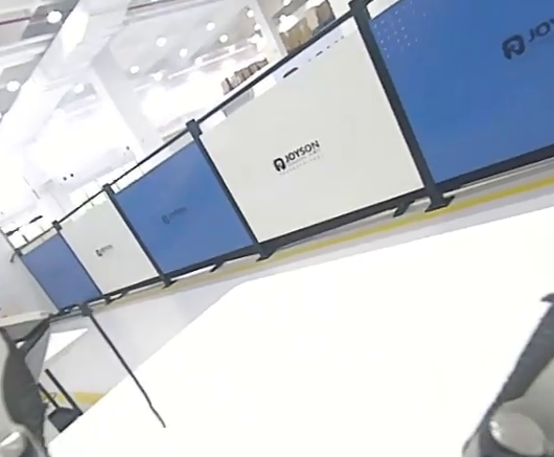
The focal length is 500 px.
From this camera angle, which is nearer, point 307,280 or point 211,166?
point 307,280

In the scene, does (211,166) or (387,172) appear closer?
(387,172)

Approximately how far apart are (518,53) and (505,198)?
1.962ft

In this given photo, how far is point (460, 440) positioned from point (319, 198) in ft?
9.005

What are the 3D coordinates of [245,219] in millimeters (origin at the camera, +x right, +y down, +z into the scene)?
(-207, -33, 3368)

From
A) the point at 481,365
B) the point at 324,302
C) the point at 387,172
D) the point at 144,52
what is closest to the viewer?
the point at 481,365

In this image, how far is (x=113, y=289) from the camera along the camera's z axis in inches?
179.95

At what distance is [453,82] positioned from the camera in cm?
234.4

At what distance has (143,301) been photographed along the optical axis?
153.15 inches

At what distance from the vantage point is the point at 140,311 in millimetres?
3732

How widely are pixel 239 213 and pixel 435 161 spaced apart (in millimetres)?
1363

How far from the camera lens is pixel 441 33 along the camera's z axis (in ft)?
7.502

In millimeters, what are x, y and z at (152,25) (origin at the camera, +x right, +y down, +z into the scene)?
(-1929, -3066, 7882)

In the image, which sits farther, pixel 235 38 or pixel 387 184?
pixel 235 38

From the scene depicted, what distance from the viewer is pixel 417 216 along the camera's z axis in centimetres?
253.4

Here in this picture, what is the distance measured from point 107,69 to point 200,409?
7766 mm

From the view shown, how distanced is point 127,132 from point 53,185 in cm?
139.1

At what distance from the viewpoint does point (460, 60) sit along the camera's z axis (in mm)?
2294

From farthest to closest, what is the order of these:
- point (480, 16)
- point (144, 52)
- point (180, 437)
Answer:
point (144, 52)
point (480, 16)
point (180, 437)

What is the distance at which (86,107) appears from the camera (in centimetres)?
733.1

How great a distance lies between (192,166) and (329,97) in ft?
3.786

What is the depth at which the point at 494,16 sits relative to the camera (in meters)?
2.162

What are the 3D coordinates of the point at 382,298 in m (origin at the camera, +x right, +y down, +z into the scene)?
(0.112, 0.077, 0.493)
